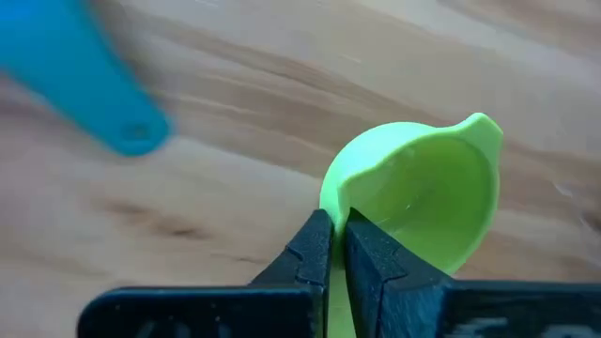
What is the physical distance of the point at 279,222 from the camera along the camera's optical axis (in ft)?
0.559

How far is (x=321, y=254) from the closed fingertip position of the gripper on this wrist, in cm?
3.9

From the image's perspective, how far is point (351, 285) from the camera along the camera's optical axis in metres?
0.082

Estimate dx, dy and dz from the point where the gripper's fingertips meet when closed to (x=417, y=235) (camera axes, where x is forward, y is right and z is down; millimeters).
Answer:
(24, 38, 10)

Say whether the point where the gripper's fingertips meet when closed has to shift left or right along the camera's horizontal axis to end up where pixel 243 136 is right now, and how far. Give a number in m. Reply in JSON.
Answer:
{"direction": "left", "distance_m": 0.044}

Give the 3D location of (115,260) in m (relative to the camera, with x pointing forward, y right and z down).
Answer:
(0.174, -0.111, 0.052)

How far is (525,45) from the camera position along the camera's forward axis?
5.94 inches

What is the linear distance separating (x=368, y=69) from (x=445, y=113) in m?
0.047

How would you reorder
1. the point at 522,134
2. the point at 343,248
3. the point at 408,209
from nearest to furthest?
1. the point at 343,248
2. the point at 408,209
3. the point at 522,134

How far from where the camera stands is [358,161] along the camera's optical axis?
10.4 centimetres

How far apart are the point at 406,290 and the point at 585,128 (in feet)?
0.577

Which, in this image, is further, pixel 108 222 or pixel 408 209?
pixel 108 222

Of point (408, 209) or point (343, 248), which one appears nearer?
point (343, 248)

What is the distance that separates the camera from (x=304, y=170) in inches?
6.45

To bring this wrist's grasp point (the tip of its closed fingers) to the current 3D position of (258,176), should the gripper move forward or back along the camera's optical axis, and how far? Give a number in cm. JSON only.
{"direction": "forward", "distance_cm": 5.5}

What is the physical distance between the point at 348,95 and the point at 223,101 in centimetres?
6.4

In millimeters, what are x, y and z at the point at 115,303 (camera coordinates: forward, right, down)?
(34, -22, 15)

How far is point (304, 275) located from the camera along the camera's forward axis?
0.199ft

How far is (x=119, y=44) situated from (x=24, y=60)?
3.7 centimetres

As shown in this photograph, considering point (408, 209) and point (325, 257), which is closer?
point (325, 257)

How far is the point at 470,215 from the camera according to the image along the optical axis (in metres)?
0.125

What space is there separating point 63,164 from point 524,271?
26.9 centimetres

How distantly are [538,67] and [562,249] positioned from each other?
0.108m

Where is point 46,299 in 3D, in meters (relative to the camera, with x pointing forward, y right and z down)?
(0.178, -0.155, 0.076)

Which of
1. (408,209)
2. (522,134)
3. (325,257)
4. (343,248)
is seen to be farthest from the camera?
(522,134)

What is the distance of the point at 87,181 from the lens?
0.534 feet

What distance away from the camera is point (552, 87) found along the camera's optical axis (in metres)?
0.156
